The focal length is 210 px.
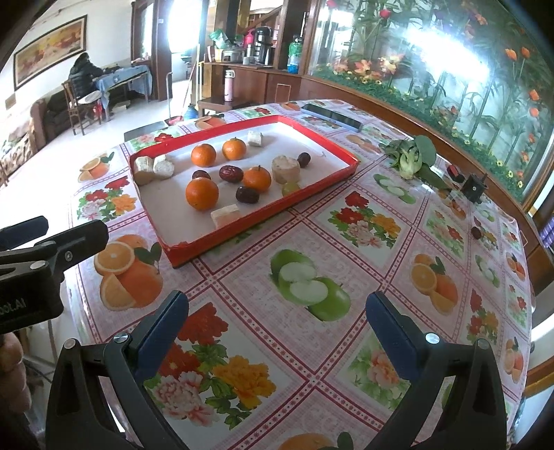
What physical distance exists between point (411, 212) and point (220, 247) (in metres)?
0.280

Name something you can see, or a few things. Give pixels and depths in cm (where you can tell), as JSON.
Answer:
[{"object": "small green fruit", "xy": [289, 188]}, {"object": "small black box", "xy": [474, 188]}, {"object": "red-rimmed tray", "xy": [262, 210], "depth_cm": 20.2}, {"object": "dark date", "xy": [475, 232]}, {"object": "green leafy vegetable", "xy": [411, 156], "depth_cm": 34.7}]

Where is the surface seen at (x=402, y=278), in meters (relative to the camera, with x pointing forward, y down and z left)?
(0.204, 0.054, -0.142)

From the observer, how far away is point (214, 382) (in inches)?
4.74

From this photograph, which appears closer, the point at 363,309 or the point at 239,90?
the point at 363,309

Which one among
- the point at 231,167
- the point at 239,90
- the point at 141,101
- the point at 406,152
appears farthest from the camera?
the point at 141,101

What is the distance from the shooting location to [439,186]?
35.7 cm

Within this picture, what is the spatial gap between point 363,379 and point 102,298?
0.234 m

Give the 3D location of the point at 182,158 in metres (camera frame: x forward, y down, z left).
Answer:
(0.292, -0.112, 0.143)

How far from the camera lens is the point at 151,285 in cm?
16.1

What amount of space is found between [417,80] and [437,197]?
109.4 cm

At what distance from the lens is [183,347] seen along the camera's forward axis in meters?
0.133

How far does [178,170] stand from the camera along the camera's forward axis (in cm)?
26.8

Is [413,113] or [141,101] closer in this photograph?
[413,113]

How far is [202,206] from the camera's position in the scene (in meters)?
0.212

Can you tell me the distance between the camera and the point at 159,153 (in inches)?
10.85

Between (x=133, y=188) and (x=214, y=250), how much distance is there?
6.34 inches

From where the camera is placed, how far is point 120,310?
135 millimetres
